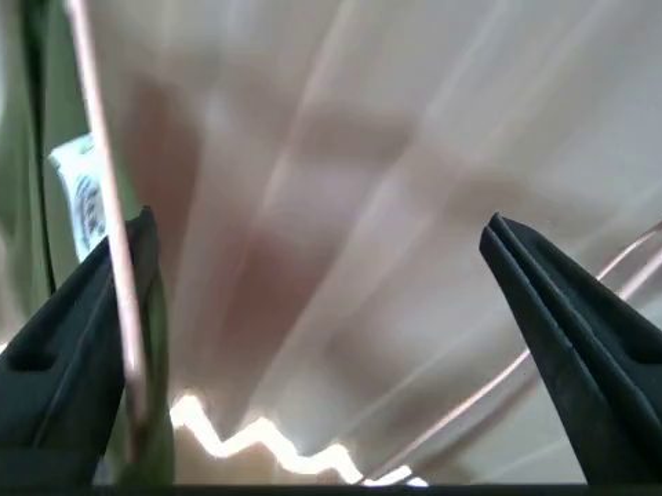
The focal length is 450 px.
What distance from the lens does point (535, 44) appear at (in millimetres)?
418

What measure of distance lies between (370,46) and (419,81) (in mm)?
63

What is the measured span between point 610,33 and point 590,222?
0.230 metres

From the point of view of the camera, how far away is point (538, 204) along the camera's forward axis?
0.552 m

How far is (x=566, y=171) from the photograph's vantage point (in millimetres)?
521

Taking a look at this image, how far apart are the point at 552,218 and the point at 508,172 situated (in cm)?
9.3

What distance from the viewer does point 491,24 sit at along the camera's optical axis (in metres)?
0.404

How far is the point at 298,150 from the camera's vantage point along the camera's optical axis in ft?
1.639

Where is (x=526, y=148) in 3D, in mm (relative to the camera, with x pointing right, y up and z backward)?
(207, 107, -499)

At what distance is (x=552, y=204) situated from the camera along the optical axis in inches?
21.91

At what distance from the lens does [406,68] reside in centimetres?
43.1

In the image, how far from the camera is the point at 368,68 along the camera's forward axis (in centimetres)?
42.8

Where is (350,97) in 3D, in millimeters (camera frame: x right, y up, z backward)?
(19, 150, -451)

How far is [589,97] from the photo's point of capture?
0.456 metres

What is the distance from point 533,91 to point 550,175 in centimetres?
11.5

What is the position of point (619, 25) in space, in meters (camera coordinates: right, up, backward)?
(0.246, 0.191, -0.405)
